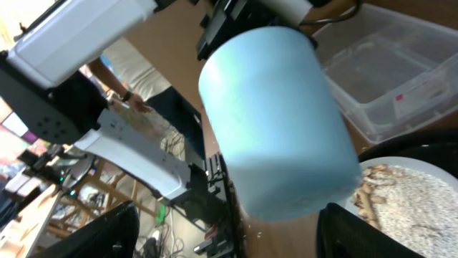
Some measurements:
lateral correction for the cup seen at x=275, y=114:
Right.
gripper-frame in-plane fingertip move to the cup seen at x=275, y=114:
Right 2.3 cm / up 3.2 cm.
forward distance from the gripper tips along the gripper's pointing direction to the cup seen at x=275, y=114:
3.0 cm.
